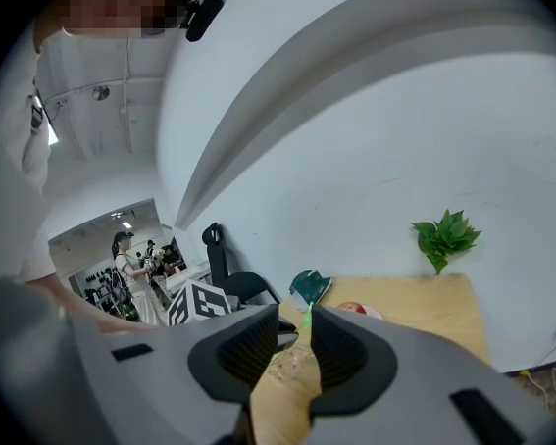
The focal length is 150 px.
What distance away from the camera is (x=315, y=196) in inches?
21.03

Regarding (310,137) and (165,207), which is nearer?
(310,137)

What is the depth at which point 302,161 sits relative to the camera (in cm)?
52.6

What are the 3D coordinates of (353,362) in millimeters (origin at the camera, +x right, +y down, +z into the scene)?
(36, 69, 50)

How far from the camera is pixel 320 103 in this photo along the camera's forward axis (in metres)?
0.410

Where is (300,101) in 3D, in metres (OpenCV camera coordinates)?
(0.071, -0.439, 0.452)

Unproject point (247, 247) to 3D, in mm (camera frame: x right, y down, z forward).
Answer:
(-215, 174, 1026)

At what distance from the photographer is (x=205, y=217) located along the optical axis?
1497mm

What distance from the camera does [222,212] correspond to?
114.6cm

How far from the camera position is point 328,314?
0.084 m

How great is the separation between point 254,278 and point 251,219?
411 millimetres

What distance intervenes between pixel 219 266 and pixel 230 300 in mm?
1002

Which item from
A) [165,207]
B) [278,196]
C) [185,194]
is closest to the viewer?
[278,196]

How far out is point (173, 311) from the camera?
15.1 cm

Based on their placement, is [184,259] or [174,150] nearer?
[174,150]

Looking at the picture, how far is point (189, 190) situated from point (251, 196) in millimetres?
746

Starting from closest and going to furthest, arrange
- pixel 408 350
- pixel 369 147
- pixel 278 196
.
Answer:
1. pixel 408 350
2. pixel 369 147
3. pixel 278 196

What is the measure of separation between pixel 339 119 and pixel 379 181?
0.230 m

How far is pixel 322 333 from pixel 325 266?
55.2cm

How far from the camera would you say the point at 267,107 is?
54.1 cm

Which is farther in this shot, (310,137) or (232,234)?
(232,234)

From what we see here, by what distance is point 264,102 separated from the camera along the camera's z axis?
0.507m

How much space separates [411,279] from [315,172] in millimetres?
488
